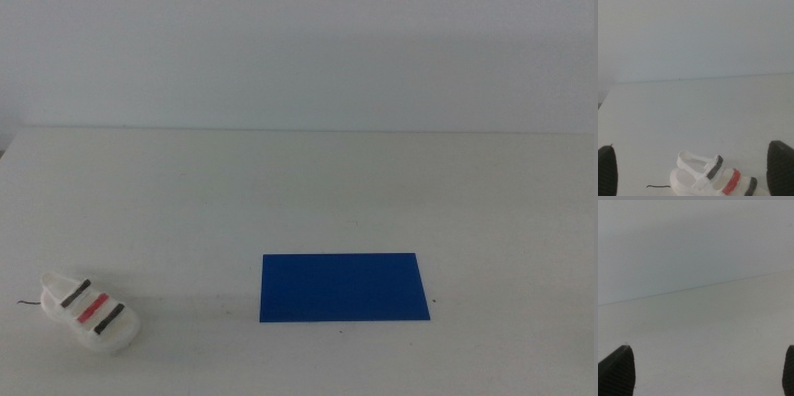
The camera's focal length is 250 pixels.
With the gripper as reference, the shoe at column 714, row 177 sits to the right.
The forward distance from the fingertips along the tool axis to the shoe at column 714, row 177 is 133 mm.
